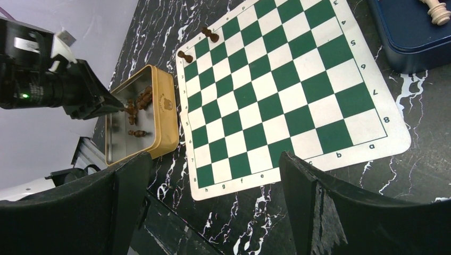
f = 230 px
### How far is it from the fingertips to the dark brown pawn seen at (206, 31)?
348 mm.

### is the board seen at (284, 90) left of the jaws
No.

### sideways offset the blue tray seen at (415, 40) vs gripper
Right: 229 mm.

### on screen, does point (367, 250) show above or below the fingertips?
Below.

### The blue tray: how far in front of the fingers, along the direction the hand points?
163 mm.

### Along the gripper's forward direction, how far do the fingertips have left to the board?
188 mm.

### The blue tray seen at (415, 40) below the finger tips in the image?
No.

